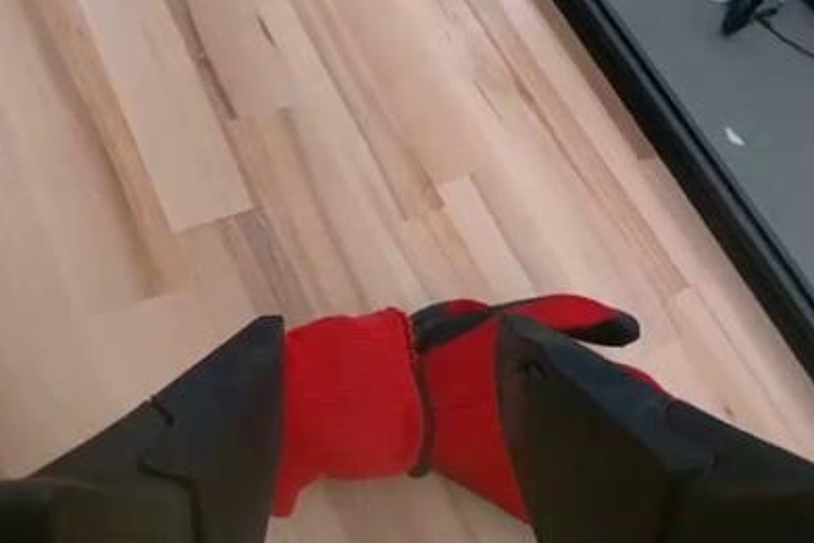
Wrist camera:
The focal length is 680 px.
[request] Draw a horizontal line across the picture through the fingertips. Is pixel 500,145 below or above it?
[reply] above
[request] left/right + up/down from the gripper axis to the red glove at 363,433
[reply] right by 1 millimetre / down by 104 millimetres
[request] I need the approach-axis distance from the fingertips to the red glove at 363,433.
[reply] roughly 112 millimetres
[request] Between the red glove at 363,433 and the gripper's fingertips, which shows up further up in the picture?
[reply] the gripper's fingertips
